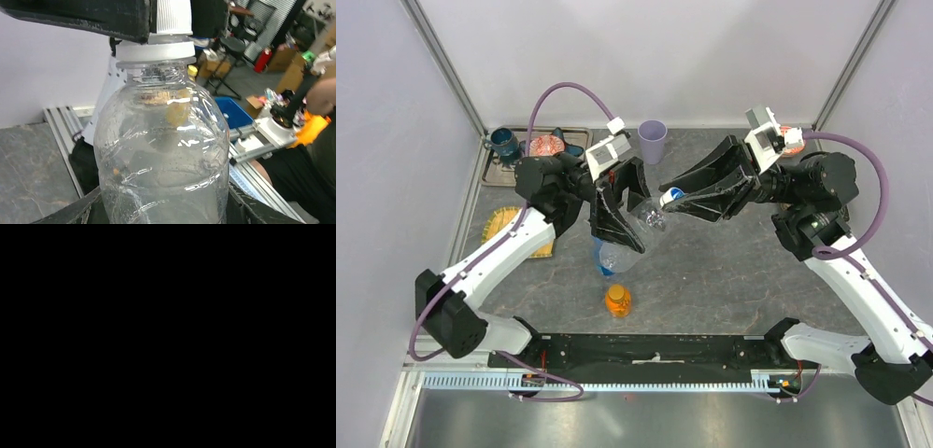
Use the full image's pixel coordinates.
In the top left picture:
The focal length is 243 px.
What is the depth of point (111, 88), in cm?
47.7
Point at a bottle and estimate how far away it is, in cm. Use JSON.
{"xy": [167, 183], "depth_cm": 9.0}
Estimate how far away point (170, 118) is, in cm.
8.9
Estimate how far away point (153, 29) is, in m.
0.080
